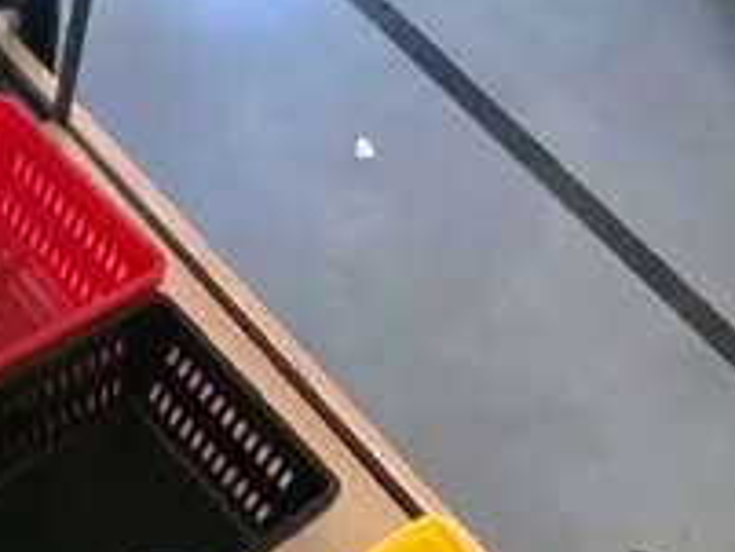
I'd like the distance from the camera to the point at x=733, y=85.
around 258.9 cm
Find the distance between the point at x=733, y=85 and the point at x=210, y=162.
around 121.2 cm
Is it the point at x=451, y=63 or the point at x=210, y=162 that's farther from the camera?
the point at x=451, y=63
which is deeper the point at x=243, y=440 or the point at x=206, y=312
the point at x=206, y=312
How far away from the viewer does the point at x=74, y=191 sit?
around 52.6 cm
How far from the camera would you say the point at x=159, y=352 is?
around 50.7 cm
